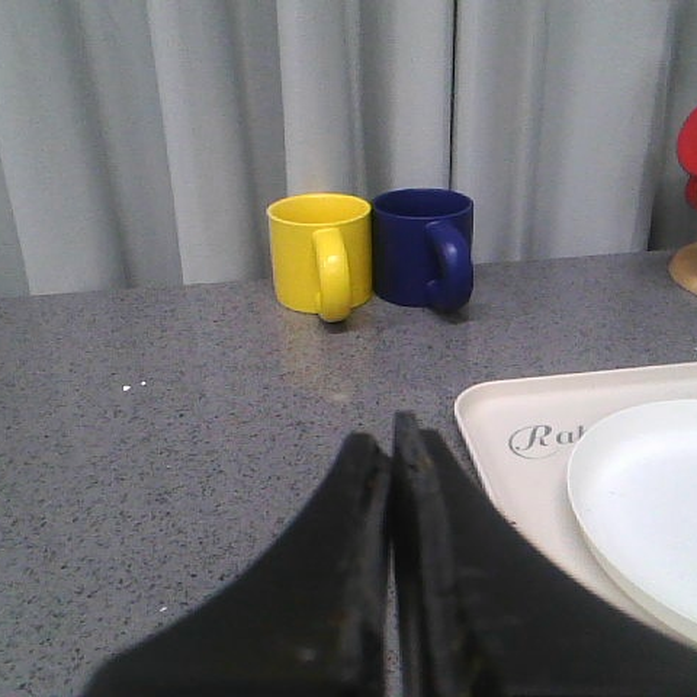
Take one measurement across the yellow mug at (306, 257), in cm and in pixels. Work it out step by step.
Physical span ≈ 8.4 cm
Edges: (272, 259), (371, 255)
Span in the image = √((371 - 272)² + (259 - 255)²) = 99 px
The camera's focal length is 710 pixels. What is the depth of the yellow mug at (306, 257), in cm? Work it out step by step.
Depth = focal length · physical span / span in the image = 710 · 8.4 / 99 = 60.2 cm
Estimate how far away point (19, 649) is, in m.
0.308
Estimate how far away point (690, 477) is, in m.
0.397
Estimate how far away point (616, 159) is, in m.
0.671
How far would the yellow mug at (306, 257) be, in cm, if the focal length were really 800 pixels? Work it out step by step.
Depth = focal length · physical span / span in the image = 800 · 8.4 / 99 = 67.9 cm
